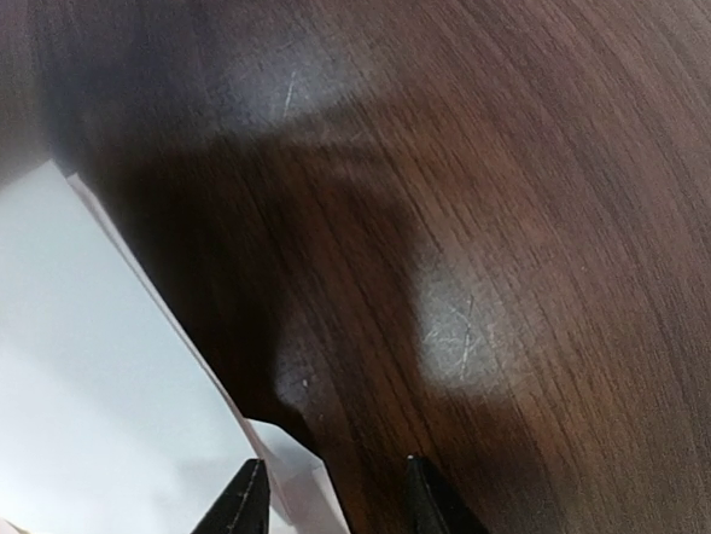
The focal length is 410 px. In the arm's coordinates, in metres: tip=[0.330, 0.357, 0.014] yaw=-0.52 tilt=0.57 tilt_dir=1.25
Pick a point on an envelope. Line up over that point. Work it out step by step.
Envelope: at (95, 436)
Going straight down, the gripper lands at: (339, 472)
Error right in the image ≈ -0.073 m
Error up in the image ≈ 0.004 m
Image right, in the arm's axes = (cos(yaw), sin(yaw)) = (cos(-0.52), sin(-0.52)) = (0.868, -0.497)
Image up, in the arm's axes = (-sin(yaw), cos(yaw)) = (0.497, 0.868)
Move = error right * image right + error up * image up = -0.073 * (0.868, -0.497) + 0.004 * (0.497, 0.868) = (-0.061, 0.040) m
Target = tip + move = (0.330, 0.357) + (-0.061, 0.040) = (0.269, 0.397) m
Length of the move = sqrt((-0.061)^2 + 0.040^2) = 0.073 m
Lined up to begin with (within 0.02 m)? 0.073 >= 0.02, so no
